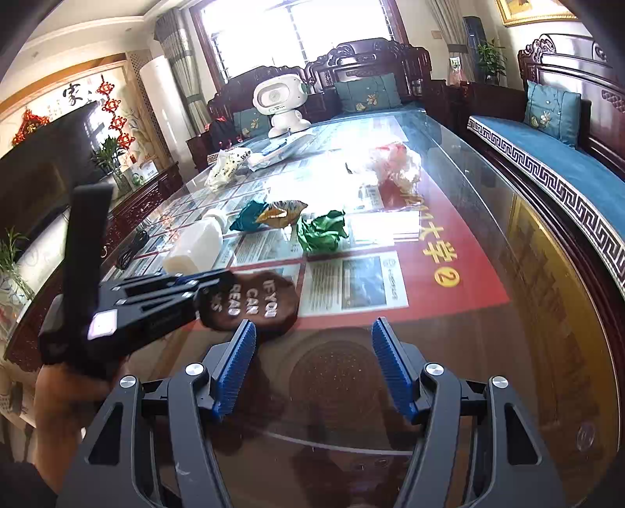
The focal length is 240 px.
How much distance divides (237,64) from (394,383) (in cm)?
284.4

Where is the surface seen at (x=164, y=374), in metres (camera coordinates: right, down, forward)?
(-0.147, 0.111, 0.188)

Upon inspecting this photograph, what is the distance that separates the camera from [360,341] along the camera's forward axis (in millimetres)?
173

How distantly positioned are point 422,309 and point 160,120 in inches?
113.11

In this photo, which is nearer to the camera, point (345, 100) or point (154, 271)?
point (154, 271)

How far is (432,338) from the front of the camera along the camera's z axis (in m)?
0.16

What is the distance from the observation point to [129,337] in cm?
10.0

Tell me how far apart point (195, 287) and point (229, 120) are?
7.528ft

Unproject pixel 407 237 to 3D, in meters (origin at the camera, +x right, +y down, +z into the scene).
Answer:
(0.105, -0.028, 0.249)

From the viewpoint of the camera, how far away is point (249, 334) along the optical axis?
11.6cm

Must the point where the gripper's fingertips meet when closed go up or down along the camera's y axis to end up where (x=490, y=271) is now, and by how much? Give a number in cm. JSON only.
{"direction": "up", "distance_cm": 2.8}

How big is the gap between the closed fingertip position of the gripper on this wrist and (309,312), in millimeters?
80

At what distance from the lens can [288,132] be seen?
101.6 cm

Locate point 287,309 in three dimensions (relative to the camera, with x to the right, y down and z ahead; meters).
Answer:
(-0.020, 0.040, 0.204)

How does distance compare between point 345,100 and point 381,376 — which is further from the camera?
point 345,100

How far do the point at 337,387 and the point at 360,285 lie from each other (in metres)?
0.10

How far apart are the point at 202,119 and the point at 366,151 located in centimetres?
254.7

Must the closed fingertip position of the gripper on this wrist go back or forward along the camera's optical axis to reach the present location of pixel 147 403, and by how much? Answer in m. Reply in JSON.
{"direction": "back", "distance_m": 0.069}

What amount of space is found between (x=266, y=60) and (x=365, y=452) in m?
2.72

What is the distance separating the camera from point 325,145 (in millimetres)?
649

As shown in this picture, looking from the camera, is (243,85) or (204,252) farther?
(243,85)

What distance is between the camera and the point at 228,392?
0.255 feet

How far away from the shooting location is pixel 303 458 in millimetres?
115

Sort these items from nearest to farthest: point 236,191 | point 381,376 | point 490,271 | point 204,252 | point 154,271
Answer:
point 381,376
point 490,271
point 204,252
point 154,271
point 236,191

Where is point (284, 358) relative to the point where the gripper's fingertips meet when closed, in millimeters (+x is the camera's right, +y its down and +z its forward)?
(-22, 39, 50)

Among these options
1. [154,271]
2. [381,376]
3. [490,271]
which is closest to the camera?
[381,376]

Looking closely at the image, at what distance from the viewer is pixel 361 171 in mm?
359
